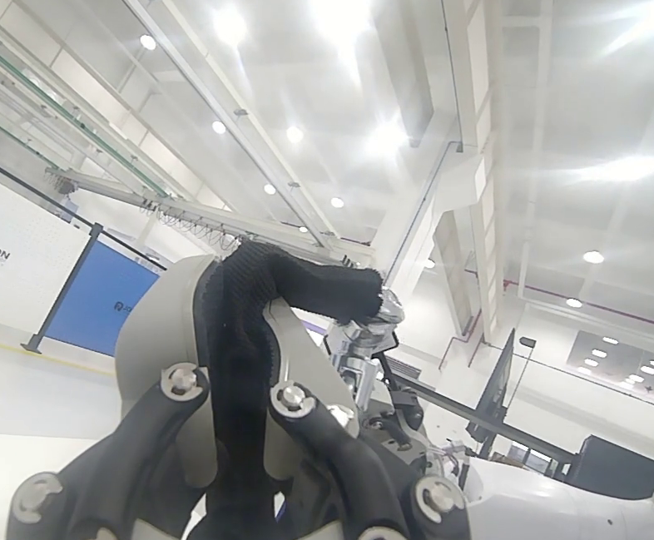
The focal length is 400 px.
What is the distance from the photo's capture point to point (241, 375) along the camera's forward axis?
114 millimetres

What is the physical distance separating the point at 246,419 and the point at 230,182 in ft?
20.30

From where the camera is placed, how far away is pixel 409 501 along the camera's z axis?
75 millimetres

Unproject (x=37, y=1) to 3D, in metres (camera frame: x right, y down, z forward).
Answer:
(-3.270, -3.139, 4.043)

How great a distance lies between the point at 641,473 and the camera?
3.11m

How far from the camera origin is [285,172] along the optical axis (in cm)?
516.1

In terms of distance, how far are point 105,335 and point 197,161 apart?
3395 mm

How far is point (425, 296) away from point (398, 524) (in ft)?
22.31

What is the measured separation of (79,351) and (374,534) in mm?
4152

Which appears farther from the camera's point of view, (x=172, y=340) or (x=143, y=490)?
(x=172, y=340)

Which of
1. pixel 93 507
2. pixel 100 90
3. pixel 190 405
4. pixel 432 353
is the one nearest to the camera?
pixel 93 507

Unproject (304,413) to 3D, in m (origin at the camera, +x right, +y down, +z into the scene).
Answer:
(-0.005, 0.032, 0.087)

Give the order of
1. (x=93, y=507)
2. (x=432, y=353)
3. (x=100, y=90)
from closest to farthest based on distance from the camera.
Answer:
(x=93, y=507)
(x=100, y=90)
(x=432, y=353)

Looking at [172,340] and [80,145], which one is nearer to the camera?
[172,340]

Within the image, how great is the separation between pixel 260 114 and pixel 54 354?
11.224 feet

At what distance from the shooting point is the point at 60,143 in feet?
17.48

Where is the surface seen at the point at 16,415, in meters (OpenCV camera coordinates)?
(-1.645, 0.777, 1.779)

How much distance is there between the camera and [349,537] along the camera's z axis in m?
0.07

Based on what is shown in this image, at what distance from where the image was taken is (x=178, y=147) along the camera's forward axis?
18.780 feet

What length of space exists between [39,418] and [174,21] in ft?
12.14

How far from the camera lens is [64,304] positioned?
2.88 meters

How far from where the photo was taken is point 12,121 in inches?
187.40

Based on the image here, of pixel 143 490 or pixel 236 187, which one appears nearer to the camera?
pixel 143 490
